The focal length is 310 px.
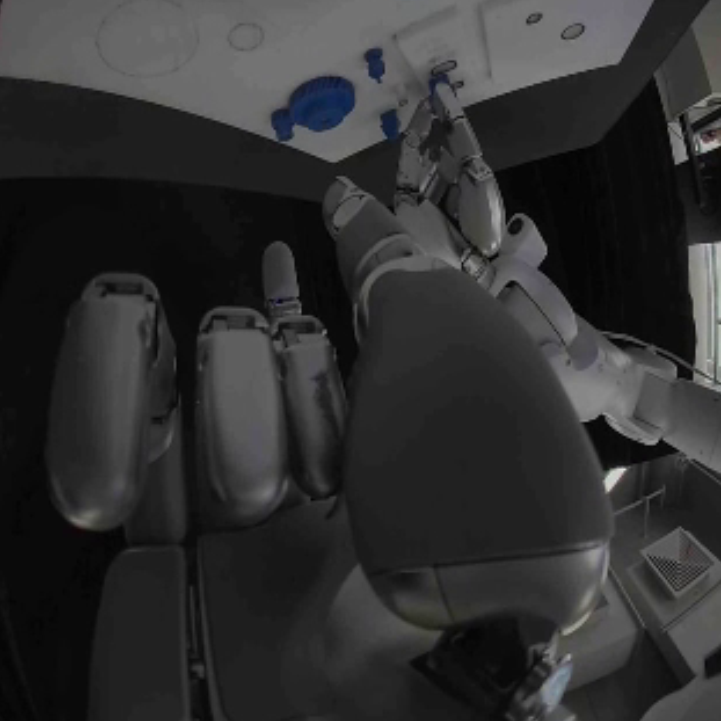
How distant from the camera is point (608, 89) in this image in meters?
0.271

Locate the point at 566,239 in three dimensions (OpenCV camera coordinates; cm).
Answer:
(105.9, -46.6, 133.0)

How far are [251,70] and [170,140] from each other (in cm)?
11.0

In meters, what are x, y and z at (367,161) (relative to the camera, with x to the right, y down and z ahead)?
(0.011, -0.241, 0.430)

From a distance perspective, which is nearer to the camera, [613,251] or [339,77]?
[339,77]

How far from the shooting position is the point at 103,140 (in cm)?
18.0

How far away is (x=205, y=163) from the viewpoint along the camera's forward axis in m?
0.292

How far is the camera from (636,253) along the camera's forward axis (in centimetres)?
108.3

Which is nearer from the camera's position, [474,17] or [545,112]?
[474,17]

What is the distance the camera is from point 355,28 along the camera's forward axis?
0.163 m

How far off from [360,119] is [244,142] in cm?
12.8

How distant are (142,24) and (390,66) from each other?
19.2cm

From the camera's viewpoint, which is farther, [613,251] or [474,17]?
[613,251]

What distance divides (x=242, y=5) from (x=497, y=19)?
6.99 inches

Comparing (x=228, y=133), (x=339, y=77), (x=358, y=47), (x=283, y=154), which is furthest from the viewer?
(x=283, y=154)

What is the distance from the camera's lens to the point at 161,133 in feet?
0.688

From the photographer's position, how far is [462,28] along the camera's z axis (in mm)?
169

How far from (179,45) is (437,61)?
0.197m

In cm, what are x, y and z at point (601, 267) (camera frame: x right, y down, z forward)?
(119.2, -33.2, 123.0)

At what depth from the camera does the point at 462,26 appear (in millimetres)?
166

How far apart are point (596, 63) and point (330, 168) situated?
1.218 feet

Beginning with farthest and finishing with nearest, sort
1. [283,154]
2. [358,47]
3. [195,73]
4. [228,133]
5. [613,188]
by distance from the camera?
[613,188] → [283,154] → [228,133] → [358,47] → [195,73]

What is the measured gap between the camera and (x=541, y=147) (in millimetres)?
498
